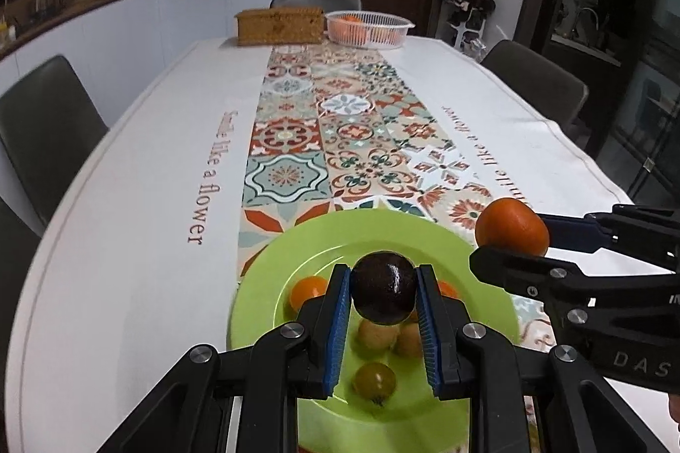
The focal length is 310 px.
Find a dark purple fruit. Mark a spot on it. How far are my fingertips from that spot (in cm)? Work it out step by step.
Where the fingertips would meet: pixel (381, 275), depth ~ 13.1 cm
Dark purple fruit: pixel (384, 280), depth ~ 10.4 cm
Forward = object depth - fingertip depth = 10.4 - 13.1 = -2.7 cm
Right of the fingertips ~ 0.1 cm
Down from the fingertips ~ -0.5 cm
Distance = sqrt(forward**2 + right**2 + down**2) = sqrt((-2.7)**2 + 0.1**2 + (-0.5)**2) = 2.7 cm
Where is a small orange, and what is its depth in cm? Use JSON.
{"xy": [509, 224], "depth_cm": 13.5}
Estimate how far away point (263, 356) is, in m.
0.066
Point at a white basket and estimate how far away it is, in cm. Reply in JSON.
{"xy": [379, 30], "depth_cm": 76.8}
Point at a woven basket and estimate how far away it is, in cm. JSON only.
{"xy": [284, 24], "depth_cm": 72.7}
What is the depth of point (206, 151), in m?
0.360
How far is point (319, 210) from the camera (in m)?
0.310
